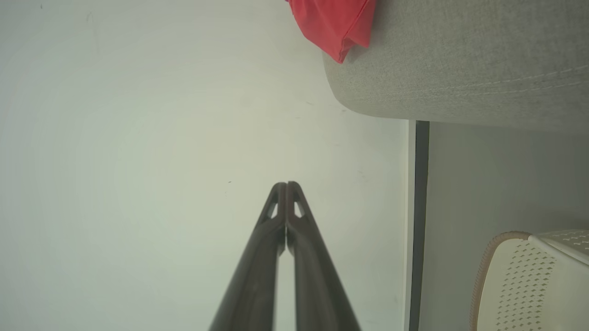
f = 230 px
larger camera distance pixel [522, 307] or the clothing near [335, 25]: pixel [522, 307]
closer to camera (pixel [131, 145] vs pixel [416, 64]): pixel [416, 64]
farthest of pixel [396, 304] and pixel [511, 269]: pixel [396, 304]
